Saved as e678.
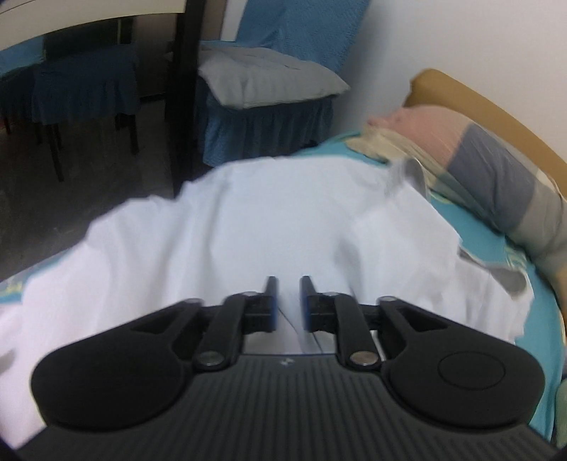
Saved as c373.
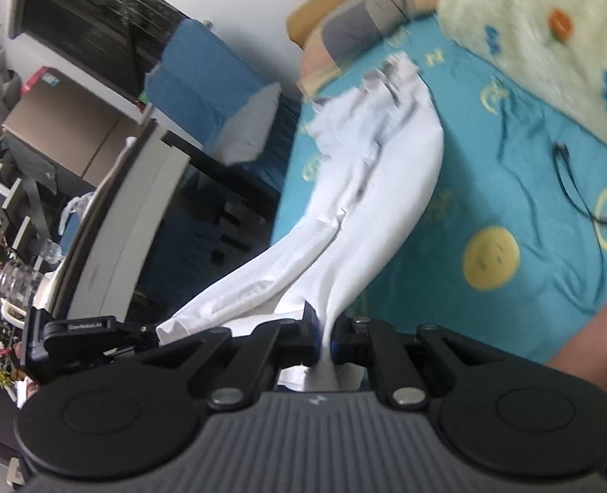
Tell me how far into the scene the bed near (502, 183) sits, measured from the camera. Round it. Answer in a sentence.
The camera sees the bed near (502, 183) at a depth of 0.31 meters.
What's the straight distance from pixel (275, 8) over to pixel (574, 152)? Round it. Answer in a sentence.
From pixel (275, 8) to pixel (574, 152) it is 1.27 meters.
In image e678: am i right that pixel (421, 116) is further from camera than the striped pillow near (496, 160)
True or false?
true
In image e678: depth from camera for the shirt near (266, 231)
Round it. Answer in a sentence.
The camera's distance to the shirt near (266, 231) comes out to 0.23 meters.
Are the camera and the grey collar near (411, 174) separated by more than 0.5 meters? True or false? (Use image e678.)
false
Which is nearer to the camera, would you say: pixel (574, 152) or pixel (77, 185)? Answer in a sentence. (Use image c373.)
Weighing pixel (574, 152) against pixel (77, 185) for camera distance, the nearer is pixel (574, 152).
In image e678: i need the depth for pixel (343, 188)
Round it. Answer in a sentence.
Along the camera's viewing axis, pixel (343, 188) is 0.29 meters out.
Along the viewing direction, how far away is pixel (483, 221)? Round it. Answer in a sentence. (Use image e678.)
The camera's distance to pixel (483, 221) comes out to 0.35 meters.
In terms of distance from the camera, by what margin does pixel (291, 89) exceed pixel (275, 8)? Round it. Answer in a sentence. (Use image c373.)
Pixel (291, 89) is farther from the camera than pixel (275, 8) by 0.37 meters.
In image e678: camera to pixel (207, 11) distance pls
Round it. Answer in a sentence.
The distance from the camera to pixel (207, 11) is 1.14 meters.
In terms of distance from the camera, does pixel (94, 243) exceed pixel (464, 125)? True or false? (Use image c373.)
true
